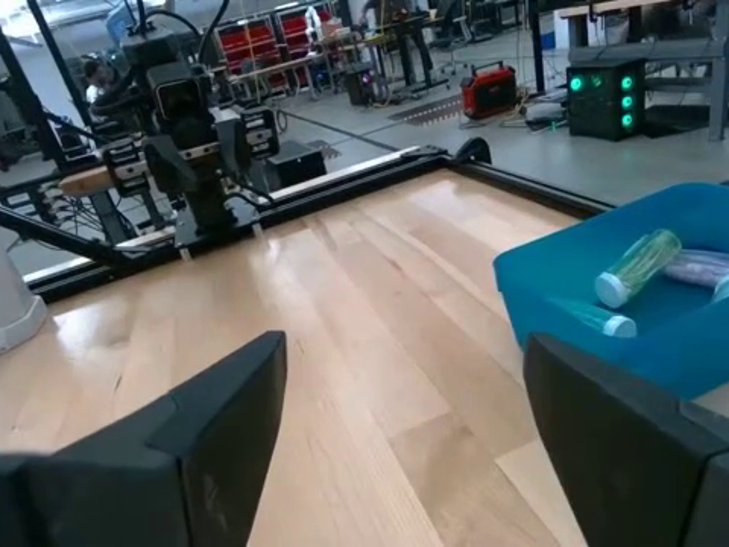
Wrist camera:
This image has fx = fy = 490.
- How far must the end effector move forward until its tips are level with the white cap seen at (611, 289)?
- approximately 0.240 m
- What is the remaining forward travel for the fingers to reach the blue rectangular plastic bin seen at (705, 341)?
- approximately 0.133 m
- What side-to-side motion aligns the claw with the blue rectangular plastic bin?
- right by 0.170 m
- How far across, left or right, is the white cap seen at (611, 289) from the jaws?
- right by 0.172 m
